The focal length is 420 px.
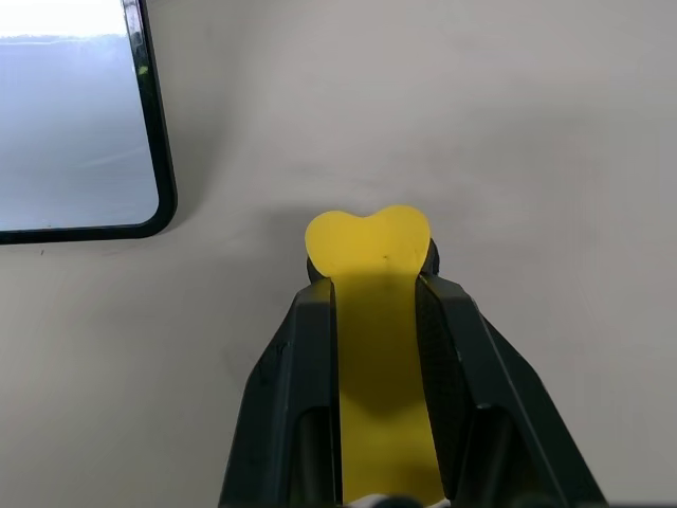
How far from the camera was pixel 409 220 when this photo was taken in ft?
0.33

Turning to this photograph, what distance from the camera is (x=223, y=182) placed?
0.14 metres

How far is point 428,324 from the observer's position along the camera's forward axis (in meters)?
0.08

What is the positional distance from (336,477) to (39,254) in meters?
0.13

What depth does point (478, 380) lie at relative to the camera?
0.207 feet

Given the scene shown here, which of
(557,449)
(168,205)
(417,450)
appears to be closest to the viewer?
(557,449)

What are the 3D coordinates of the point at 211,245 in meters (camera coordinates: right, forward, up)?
(-0.041, 0.141, 0.003)

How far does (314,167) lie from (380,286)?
0.06 m

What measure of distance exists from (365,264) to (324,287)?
0.01 metres

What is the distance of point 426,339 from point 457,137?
0.09 metres

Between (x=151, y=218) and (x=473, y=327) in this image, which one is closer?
(x=473, y=327)

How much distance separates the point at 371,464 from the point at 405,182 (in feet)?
0.30

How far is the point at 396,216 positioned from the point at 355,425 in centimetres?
4.9

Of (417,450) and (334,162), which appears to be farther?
(334,162)

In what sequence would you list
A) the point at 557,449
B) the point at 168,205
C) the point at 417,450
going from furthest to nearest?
the point at 168,205
the point at 417,450
the point at 557,449

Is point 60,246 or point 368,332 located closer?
point 368,332

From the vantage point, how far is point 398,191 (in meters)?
0.14

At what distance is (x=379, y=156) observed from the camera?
14.6 cm

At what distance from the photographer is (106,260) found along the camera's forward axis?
0.14 metres

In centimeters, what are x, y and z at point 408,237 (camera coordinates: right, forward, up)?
(1.8, 9.9, 0.4)

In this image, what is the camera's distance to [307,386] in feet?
0.21

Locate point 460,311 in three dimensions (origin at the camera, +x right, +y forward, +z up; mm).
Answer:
(23, 74, -10)

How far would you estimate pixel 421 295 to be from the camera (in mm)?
89
